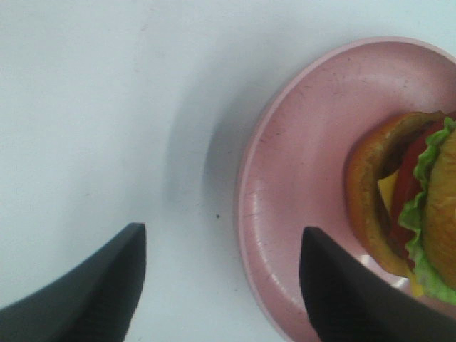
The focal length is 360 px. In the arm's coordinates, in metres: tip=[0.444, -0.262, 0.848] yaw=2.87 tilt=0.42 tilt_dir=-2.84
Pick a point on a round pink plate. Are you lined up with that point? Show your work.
Round pink plate: pixel (300, 178)
Where the gripper would land: (172, 193)
Offset right in the image ≈ 0.075 m
Offset up in the image ≈ 0.006 m
Image right, in the arm's axes = (cos(yaw), sin(yaw)) = (cos(2.87), sin(2.87)) = (-0.963, 0.268)
Image up, in the arm's axes = (-sin(yaw), cos(yaw)) = (-0.268, -0.963)
Move = offset right × image right + offset up × image up = 0.075 × (-0.963, 0.268) + 0.006 × (-0.268, -0.963) = (-0.074, 0.014) m
New position = tip + move = (0.444, -0.262) + (-0.074, 0.014) = (0.370, -0.248) m
Length of the move = √((-0.074)² + 0.014²) = 0.075 m
Lined up (within 0.02 m)? 0.075 ≥ 0.02, so no
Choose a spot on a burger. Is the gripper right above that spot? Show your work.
Burger: pixel (420, 213)
Where the gripper would land: (172, 193)
Offset right in the image ≈ 0.109 m
Offset up in the image ≈ -0.003 m
Image right, in the arm's axes = (cos(yaw), sin(yaw)) = (cos(2.87), sin(2.87)) = (-0.963, 0.268)
Image up, in the arm's axes = (-sin(yaw), cos(yaw)) = (-0.268, -0.963)
Move = offset right × image right + offset up × image up = 0.109 × (-0.963, 0.268) + (-0.003) × (-0.268, -0.963) = (-0.104, 0.032) m
New position = tip + move = (0.444, -0.262) + (-0.104, 0.032) = (0.340, -0.230) m
Length of the move = √((-0.104)² + 0.032²) = 0.109 m
Lined up (within 0.02 m)? 0.109 ≥ 0.02, so no
